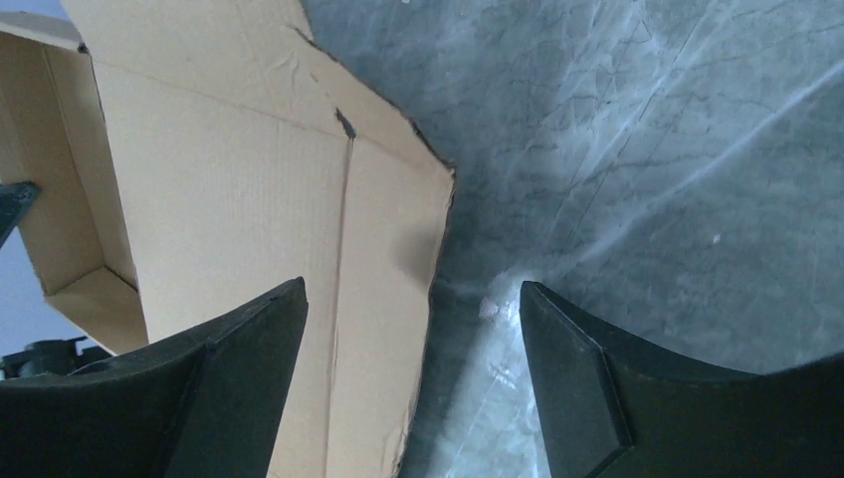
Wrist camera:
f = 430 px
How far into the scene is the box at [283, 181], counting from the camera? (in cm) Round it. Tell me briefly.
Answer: Measured from the camera, the box at [283, 181] is 19 cm away.
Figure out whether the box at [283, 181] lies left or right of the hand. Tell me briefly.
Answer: Compared with the jaws, the box at [283, 181] is off to the left.
